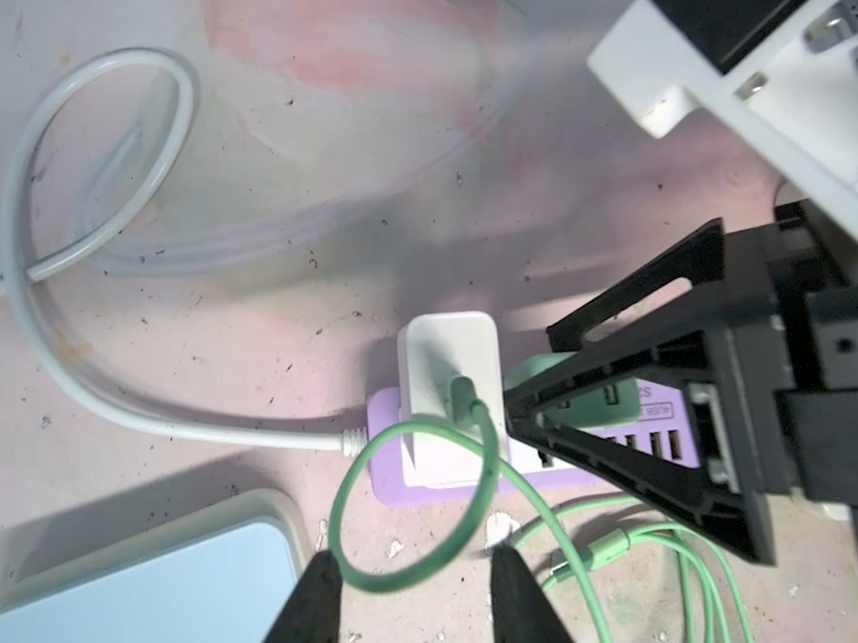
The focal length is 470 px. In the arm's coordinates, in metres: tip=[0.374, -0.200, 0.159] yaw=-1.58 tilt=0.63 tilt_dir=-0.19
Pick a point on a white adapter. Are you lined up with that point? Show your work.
White adapter: at (452, 361)
Where the gripper would land if lowered straight down: (380, 450)
Gap right in the picture: about 0.023 m
Gap up in the picture: about 0.036 m
Picture right, in the arm's axes = (cos(yaw), sin(yaw)) = (cos(-1.58), sin(-1.58)) = (-0.009, -1.000)
Picture up, in the arm's axes = (-sin(yaw), cos(yaw)) = (1.000, -0.009)
Move = gap right * picture right + gap up * picture up = 0.023 * (-0.009, -1.000) + 0.036 * (1.000, -0.009) = (0.036, -0.023) m
New position = tip + move = (0.374, -0.200) + (0.036, -0.023) = (0.410, -0.223) m
Length of the move = sqrt(0.036^2 + (-0.023)^2) = 0.043 m
Lined up (within 0.02 m)? 0.043 >= 0.02, so no
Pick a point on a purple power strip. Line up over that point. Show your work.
Purple power strip: at (385, 487)
Where the gripper would land if lowered straight down: (380, 450)
Gap right in the picture: about 0.002 m
Gap up in the picture: about -0.014 m
Picture right, in the arm's axes = (cos(yaw), sin(yaw)) = (cos(-1.58), sin(-1.58)) = (-0.009, -1.000)
Picture up, in the arm's axes = (-sin(yaw), cos(yaw)) = (1.000, -0.009)
Move = gap right * picture right + gap up * picture up = 0.002 * (-0.009, -1.000) + (-0.014) * (1.000, -0.009) = (-0.014, -0.002) m
New position = tip + move = (0.374, -0.200) + (-0.014, -0.002) = (0.360, -0.202) m
Length of the move = sqrt((-0.014)^2 + (-0.002)^2) = 0.014 m
Lined up to begin with (within 0.02 m)? 0.014 < 0.02, so yes
